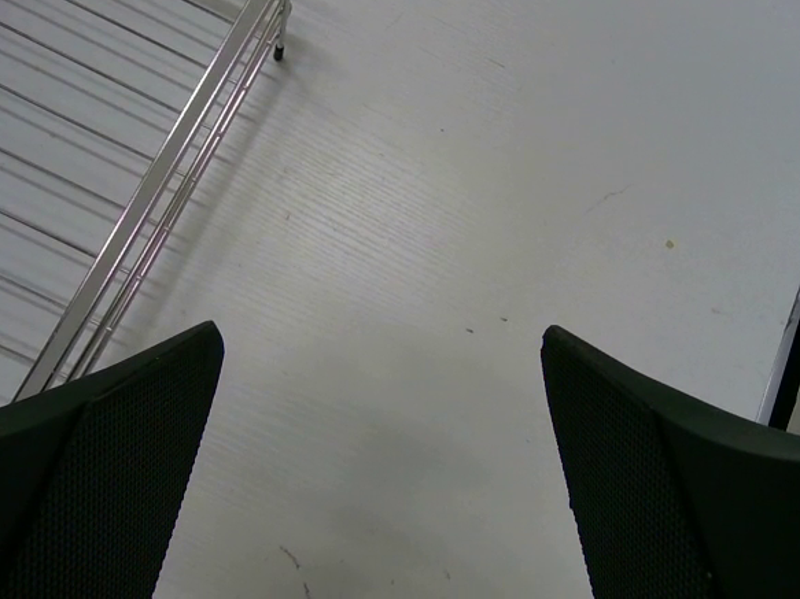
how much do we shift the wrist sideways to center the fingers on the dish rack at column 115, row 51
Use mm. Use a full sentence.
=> With respect to the gripper tips, the lateral displacement of the dish rack at column 115, row 51 is 167 mm left.
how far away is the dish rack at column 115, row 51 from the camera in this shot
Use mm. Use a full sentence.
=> The dish rack at column 115, row 51 appears at a camera distance of 318 mm.
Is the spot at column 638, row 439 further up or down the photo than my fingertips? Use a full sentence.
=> The spot at column 638, row 439 is further down in the photo.
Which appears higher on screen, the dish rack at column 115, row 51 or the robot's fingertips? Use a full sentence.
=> The dish rack at column 115, row 51 is higher in the picture.
